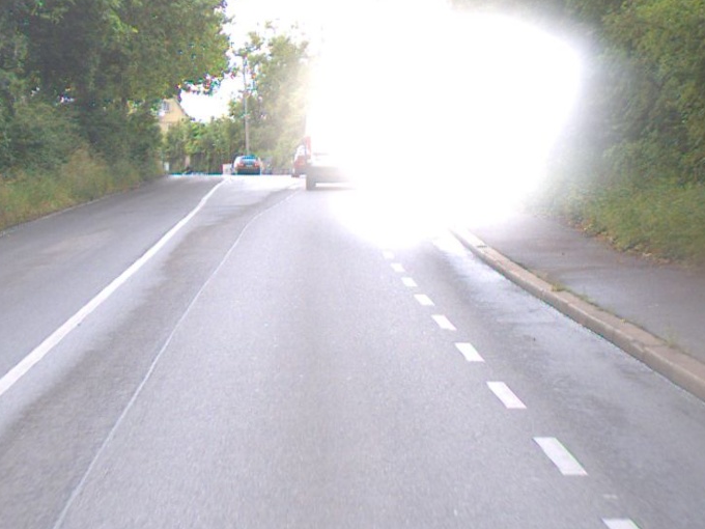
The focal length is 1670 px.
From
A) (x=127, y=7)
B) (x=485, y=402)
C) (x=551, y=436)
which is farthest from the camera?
(x=127, y=7)

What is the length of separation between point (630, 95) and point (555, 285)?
11304 mm

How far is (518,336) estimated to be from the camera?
13.3 m

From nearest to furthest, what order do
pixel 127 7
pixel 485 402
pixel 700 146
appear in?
1. pixel 485 402
2. pixel 700 146
3. pixel 127 7

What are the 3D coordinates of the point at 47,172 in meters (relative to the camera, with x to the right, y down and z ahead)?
(-7.47, -2.14, 40.84)

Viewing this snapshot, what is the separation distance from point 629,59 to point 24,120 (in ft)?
58.5

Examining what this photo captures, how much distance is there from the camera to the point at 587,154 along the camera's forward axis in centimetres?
2853

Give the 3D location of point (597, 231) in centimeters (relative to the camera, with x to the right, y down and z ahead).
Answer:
(350, -45, 2394)

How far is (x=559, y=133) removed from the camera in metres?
32.9

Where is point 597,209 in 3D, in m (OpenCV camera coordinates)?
(3.73, -0.80, 25.52)

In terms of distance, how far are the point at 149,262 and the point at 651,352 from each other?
1011 cm

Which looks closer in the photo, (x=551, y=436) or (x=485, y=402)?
(x=551, y=436)

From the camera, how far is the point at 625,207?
71.4 ft

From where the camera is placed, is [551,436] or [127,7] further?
[127,7]

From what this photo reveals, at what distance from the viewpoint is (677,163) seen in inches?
953

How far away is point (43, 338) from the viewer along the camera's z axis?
43.6ft

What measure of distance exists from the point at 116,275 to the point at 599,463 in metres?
11.9

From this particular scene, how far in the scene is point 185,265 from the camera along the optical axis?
2054 cm

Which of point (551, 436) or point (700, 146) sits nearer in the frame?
point (551, 436)

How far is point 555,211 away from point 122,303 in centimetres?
1370

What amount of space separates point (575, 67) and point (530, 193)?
303 cm

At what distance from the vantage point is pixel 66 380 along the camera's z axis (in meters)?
10.9

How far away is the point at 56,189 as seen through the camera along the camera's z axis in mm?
40524
